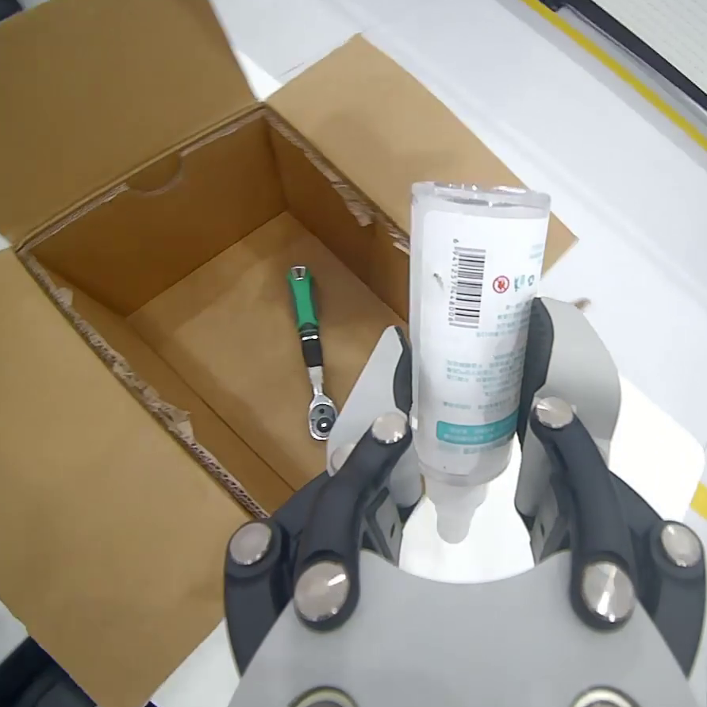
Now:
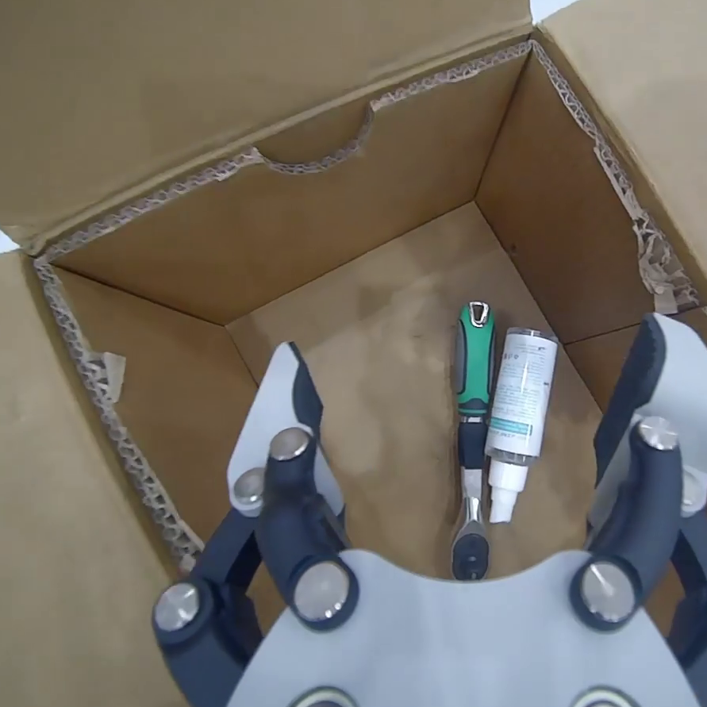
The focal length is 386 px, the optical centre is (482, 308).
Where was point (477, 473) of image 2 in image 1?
[318, 368]
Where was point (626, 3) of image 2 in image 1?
[308, 81]
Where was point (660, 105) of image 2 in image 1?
[333, 125]
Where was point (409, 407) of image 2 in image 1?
[266, 342]
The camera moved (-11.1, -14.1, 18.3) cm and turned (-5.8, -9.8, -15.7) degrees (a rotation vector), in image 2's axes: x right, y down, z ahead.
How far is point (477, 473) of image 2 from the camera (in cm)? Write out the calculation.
Match in image 1: (318, 368)
Lens distortion: small
Corrected for the turn = (318, 368) rotated by (5.8, 9.8, 15.7) degrees = (387, 292)
Shift in y = 292 - 473 = -181 px
Pixels from centre = 292 - 308 = -16 px
Depth = (focal length × move down - pixels from centre × move ahead) / shift = (386 × (-14.1) - (-16) × 18.3) / (-181) = (-5442.6 - (-292.8)) / (-181) = -5149.8 / (-181) = 28.5 cm
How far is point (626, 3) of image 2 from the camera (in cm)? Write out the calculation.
Match in image 1: (308, 81)
Lens distortion: too large to triangulate
Estimated depth ≈ 18.4 cm
